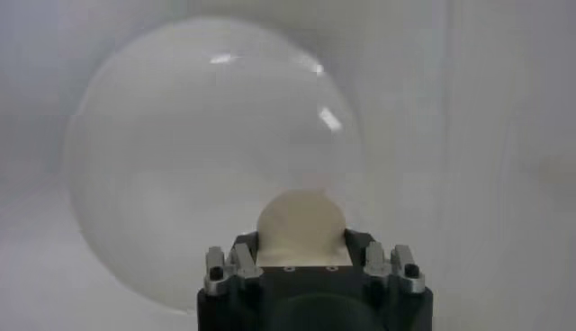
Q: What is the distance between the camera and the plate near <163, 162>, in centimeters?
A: 30.4cm
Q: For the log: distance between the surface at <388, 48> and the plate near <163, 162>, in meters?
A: 0.319m
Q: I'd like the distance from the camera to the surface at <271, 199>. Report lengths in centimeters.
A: 35.1cm
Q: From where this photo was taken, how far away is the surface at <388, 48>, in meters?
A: 0.397m
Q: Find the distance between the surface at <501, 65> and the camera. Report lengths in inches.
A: 16.6in
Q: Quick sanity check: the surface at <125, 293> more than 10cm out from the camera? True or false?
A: True
